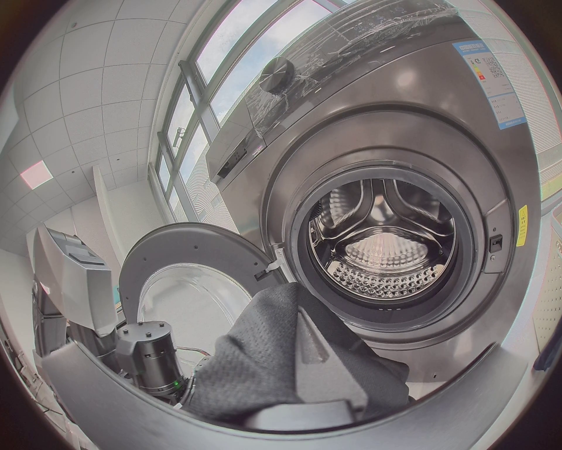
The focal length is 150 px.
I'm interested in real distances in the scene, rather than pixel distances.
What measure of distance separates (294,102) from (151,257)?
1.303 ft

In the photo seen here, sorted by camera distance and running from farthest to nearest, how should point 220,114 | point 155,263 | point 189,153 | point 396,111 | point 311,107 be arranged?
point 189,153, point 220,114, point 155,263, point 311,107, point 396,111

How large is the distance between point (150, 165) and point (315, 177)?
448.0 centimetres

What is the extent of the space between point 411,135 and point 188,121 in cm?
238.5

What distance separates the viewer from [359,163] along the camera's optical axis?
7.01 inches

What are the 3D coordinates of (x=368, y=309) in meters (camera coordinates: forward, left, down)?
(0.301, -0.204, 0.200)

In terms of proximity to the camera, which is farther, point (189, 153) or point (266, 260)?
point (189, 153)

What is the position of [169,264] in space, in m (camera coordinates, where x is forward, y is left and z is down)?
(0.275, 0.242, 0.087)

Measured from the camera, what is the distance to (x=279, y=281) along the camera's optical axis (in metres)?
0.330

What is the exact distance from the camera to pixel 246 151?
27.2 centimetres

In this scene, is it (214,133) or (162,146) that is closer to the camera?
(214,133)

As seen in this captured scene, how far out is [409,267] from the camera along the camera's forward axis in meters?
0.411

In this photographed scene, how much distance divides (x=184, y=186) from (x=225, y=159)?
8.796 feet

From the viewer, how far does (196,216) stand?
2435mm

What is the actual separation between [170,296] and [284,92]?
43.5cm

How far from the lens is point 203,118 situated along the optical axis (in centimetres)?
127.0

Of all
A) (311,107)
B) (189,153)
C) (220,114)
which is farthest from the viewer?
(189,153)

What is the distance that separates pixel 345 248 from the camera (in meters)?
0.566

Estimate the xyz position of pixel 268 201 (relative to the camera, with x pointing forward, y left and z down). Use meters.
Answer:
(0.301, 0.026, -0.047)

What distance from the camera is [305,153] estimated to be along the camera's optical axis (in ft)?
0.717

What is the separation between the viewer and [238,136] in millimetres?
263

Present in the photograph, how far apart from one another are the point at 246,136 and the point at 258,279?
0.935ft

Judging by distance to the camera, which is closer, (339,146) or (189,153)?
(339,146)
